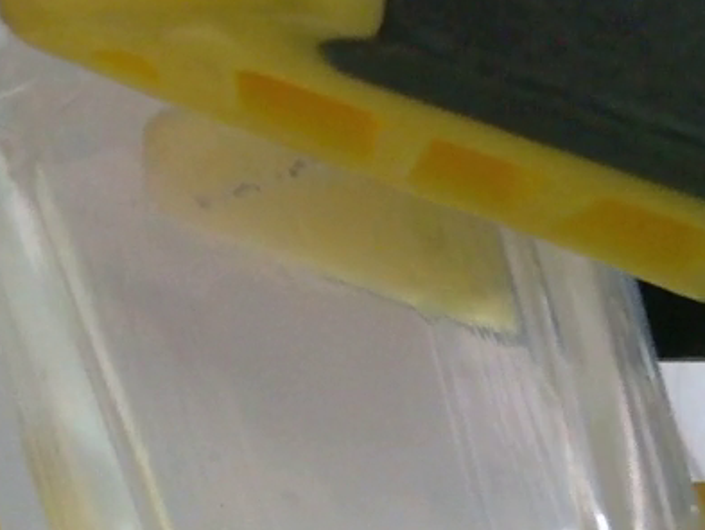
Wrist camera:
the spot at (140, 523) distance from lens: 22.0cm
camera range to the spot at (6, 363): 21.4cm
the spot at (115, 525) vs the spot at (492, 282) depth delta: 9.8cm
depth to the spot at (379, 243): 11.6cm
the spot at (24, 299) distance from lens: 22.7cm
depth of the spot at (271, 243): 11.6cm
